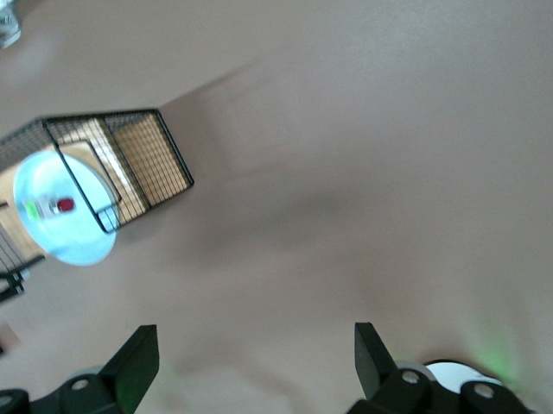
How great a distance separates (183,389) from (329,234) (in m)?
0.60

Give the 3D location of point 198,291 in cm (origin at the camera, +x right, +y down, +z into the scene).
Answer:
(-17.8, 18.4, 74.1)

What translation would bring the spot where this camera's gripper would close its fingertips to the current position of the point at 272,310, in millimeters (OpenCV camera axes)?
(-2, 157, 547)

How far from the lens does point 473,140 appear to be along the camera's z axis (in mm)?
513

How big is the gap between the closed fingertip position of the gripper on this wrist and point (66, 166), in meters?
0.36

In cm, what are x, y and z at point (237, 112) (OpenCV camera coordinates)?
(-7.3, -16.9, 58.7)

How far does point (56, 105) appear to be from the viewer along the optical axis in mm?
665

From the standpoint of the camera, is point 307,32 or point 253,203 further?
point 253,203

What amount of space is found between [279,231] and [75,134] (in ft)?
1.22

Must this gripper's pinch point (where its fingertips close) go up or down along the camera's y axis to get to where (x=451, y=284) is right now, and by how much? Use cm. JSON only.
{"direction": "down", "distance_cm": 7.7}

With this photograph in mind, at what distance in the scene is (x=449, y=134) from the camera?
1.700 feet

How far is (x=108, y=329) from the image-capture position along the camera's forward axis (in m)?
0.85

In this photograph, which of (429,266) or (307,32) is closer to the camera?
(307,32)

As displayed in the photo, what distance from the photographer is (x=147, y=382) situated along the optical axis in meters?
0.14

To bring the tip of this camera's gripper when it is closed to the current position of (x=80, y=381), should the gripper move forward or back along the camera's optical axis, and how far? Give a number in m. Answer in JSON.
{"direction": "back", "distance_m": 0.060}

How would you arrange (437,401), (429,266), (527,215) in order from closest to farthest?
(437,401) → (527,215) → (429,266)

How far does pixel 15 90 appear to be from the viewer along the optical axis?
0.68m

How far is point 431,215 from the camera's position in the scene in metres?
0.57

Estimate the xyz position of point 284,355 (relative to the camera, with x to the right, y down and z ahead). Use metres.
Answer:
(0.013, 0.330, 0.745)

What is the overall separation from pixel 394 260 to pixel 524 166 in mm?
250

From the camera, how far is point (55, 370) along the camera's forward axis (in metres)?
0.97

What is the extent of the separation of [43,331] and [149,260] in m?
0.47

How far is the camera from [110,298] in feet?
2.67

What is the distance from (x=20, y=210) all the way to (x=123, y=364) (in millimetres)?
554

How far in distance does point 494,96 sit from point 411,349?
0.48 meters

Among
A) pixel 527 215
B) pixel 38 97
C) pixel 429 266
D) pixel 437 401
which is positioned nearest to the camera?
pixel 437 401

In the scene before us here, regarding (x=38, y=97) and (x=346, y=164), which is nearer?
(x=346, y=164)
